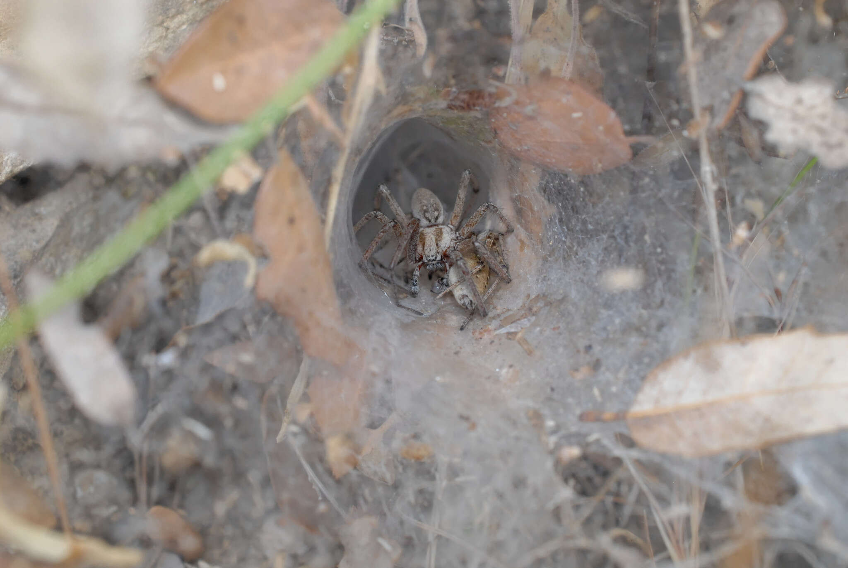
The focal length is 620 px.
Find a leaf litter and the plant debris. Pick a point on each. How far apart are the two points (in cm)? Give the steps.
Leaf litter: pixel (85, 362), depth: about 9.0 cm
Plant debris: pixel (299, 264), depth: about 9.9 cm
Offset in the image plane: about 3.3 cm
Depth offset = 9.9 - 9.0 = 0.9 cm
Straight-line distance = sqrt(offset in the image plane^2 + depth offset^2) = sqrt(3.3^2 + 0.9^2) = 3.4 cm
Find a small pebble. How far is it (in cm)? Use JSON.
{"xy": [174, 533], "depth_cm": 10.2}
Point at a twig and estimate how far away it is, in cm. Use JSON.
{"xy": [355, 122], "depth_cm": 10.6}
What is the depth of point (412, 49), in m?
0.116
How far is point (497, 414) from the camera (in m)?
0.112
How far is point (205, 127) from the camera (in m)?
0.092
